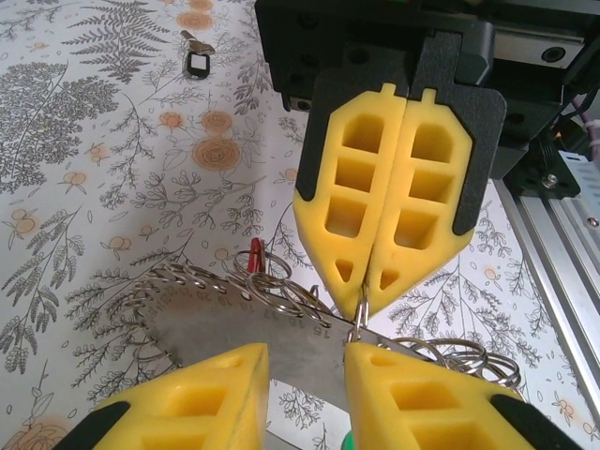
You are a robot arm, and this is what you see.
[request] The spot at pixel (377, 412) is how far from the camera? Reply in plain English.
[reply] The spot at pixel (377, 412) sits 6.3 cm from the camera.
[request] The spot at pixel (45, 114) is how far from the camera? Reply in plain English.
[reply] The spot at pixel (45, 114) sits 29.9 cm from the camera.
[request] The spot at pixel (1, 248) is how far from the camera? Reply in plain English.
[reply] The spot at pixel (1, 248) sits 22.8 cm from the camera.
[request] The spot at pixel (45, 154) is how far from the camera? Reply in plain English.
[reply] The spot at pixel (45, 154) sits 27.6 cm from the camera.
